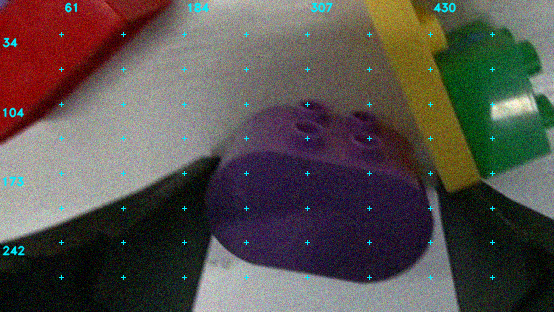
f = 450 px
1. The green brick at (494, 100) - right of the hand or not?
Yes
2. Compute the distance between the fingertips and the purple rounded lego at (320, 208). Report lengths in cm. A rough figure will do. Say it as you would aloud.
Three centimetres
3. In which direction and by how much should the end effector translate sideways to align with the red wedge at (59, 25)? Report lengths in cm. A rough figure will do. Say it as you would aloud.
Left: six centimetres
